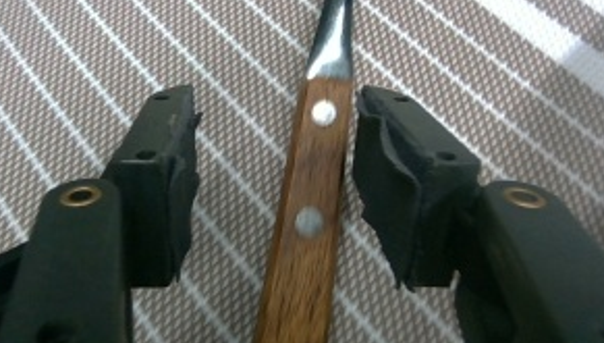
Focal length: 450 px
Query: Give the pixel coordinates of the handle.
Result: x=316, y=173
